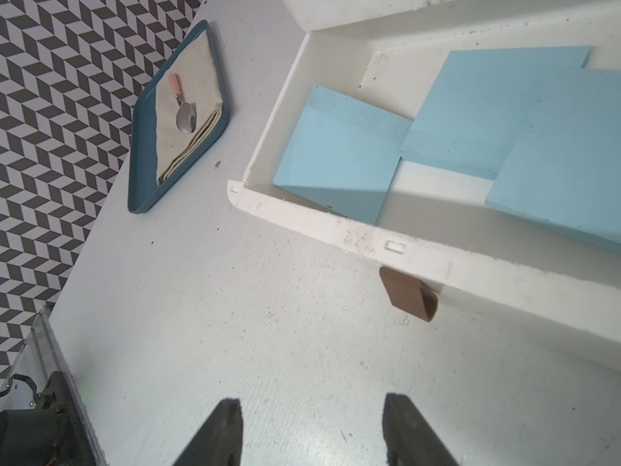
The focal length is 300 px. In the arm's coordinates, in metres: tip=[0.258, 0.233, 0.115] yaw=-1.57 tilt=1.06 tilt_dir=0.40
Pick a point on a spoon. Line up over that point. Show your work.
Spoon: pixel (185, 118)
Spot straight below the gripper: (399, 405)
Error right in the image ≈ -0.246 m
Error up in the image ≈ 0.334 m
Image right, in the arm's axes = (cos(yaw), sin(yaw)) = (cos(-1.57), sin(-1.57)) = (0.001, -1.000)
Image up, in the arm's axes = (-sin(yaw), cos(yaw)) = (1.000, 0.001)
Move = error right × image right + error up × image up = -0.246 × (0.001, -1.000) + 0.334 × (1.000, 0.001) = (0.334, 0.246) m
Goal = tip + move = (0.258, 0.233) + (0.334, 0.246) = (0.592, 0.479) m
Distance to move = √(0.334² + 0.246²) = 0.415 m
Lined up before moving (within 0.02 m)? 0.415 ≥ 0.02, so no
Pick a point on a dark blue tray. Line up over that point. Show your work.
Dark blue tray: pixel (146, 192)
Spot straight below the gripper: (399, 405)
Error right in the image ≈ -0.336 m
Error up in the image ≈ 0.257 m
Image right, in the arm's axes = (cos(yaw), sin(yaw)) = (cos(-1.57), sin(-1.57)) = (0.001, -1.000)
Image up, in the arm's axes = (-sin(yaw), cos(yaw)) = (1.000, 0.001)
Move = error right × image right + error up × image up = -0.336 × (0.001, -1.000) + 0.257 × (1.000, 0.001) = (0.257, 0.336) m
Goal = tip + move = (0.258, 0.233) + (0.257, 0.336) = (0.515, 0.569) m
Distance to move = √(0.257² + 0.336²) = 0.423 m
Lined up before moving (within 0.02 m)? 0.423 ≥ 0.02, so no
